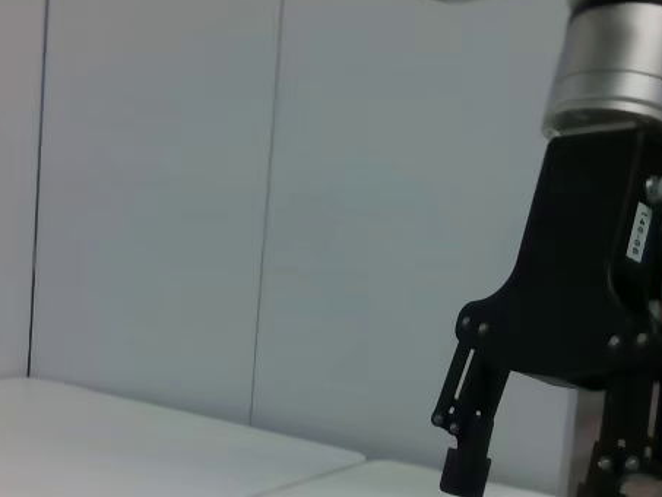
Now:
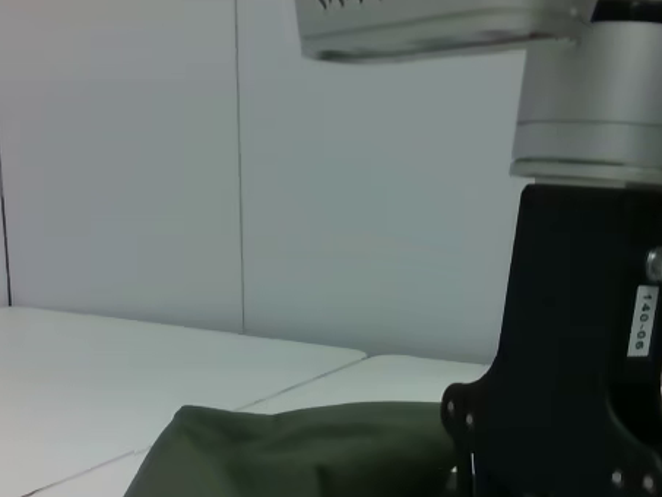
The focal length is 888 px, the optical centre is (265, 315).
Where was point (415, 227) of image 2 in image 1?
[422, 340]
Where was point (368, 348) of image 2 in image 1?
[368, 452]
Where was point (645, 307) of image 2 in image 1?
moved
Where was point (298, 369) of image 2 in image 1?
[299, 467]
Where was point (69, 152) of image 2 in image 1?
[101, 237]
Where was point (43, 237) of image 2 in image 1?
[66, 314]
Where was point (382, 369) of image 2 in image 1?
[379, 474]
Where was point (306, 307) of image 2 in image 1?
[311, 406]
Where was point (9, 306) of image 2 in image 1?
[27, 377]
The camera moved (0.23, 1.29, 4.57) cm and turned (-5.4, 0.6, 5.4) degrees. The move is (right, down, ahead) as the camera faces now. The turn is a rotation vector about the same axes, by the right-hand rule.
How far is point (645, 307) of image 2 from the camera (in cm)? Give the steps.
Same point in image 1: it moved, so can't triangulate
Depth ≈ 28.5 cm
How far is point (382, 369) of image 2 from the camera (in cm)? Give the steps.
Same point in image 1: (379, 474)
Lens distortion: small
Corrected for the turn = (379, 474) rotated by (5.4, -0.6, -5.4) degrees = (379, 378)
Shift in y = 378 - 369 = 9 px, too small to triangulate
Depth ≈ 88.6 cm
